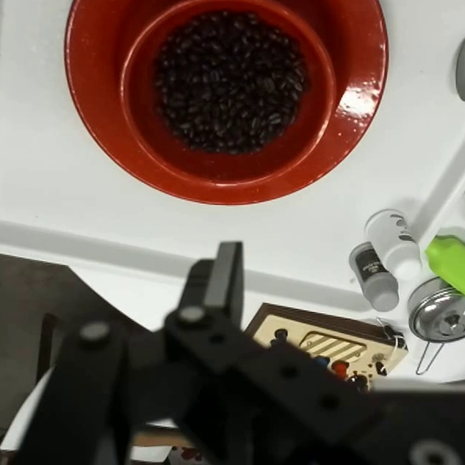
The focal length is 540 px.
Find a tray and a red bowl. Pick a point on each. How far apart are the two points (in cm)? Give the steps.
Tray: pixel (51, 206), depth ~ 52.9 cm
Red bowl: pixel (205, 168), depth ~ 47.5 cm
Offset across the image ~ 16.2 cm
Depth offset = 52.9 - 47.5 = 5.4 cm
Total distance = sqrt(offset across the image**2 + depth offset**2) = sqrt(16.2**2 + 5.4**2) = 17.1 cm
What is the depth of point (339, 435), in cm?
7.7
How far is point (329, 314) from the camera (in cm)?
66.0
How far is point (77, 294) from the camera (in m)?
1.696
